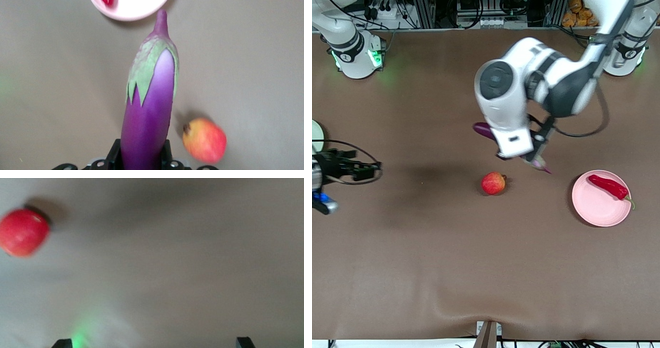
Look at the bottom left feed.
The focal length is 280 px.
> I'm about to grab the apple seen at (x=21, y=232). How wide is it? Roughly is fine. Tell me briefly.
The apple seen at (x=21, y=232) is roughly 74 millimeters across.
